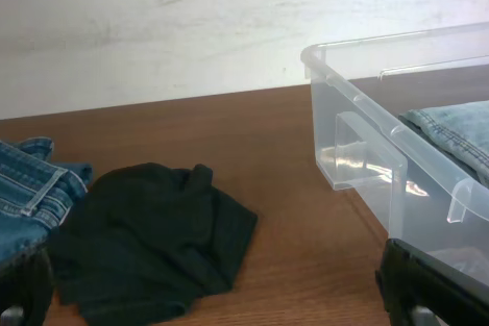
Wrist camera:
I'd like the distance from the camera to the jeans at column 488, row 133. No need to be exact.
34cm.
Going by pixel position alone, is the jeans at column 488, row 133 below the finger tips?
No.
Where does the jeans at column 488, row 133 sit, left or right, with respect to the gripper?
Right.
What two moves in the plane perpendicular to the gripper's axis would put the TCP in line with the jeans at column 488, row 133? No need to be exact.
Right by 27cm / down by 7cm.
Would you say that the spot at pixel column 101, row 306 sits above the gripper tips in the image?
No.
